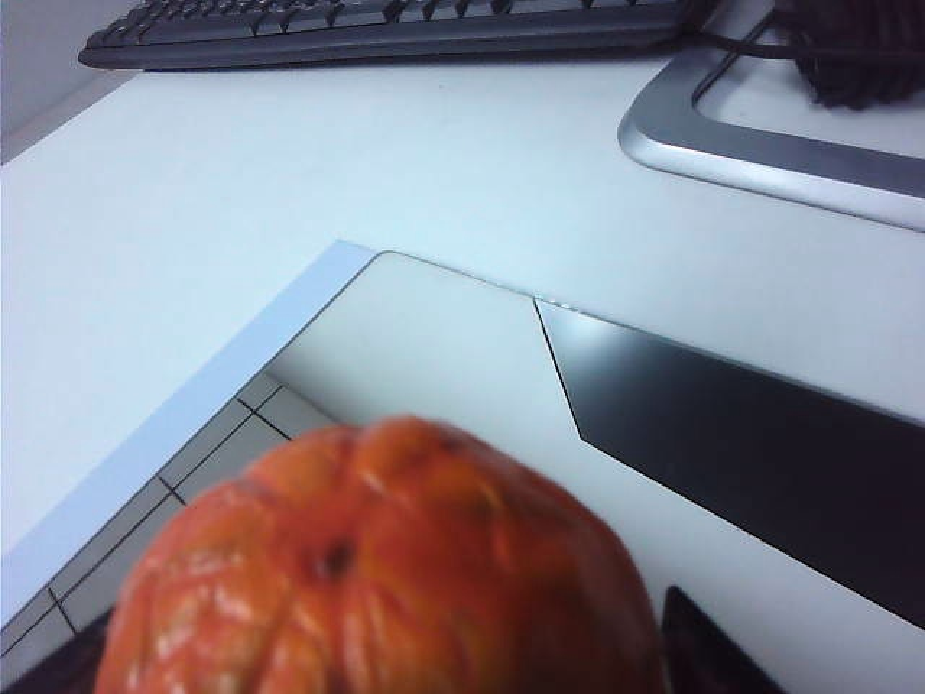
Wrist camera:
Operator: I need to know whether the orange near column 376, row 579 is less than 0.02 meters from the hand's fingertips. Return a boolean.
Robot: False
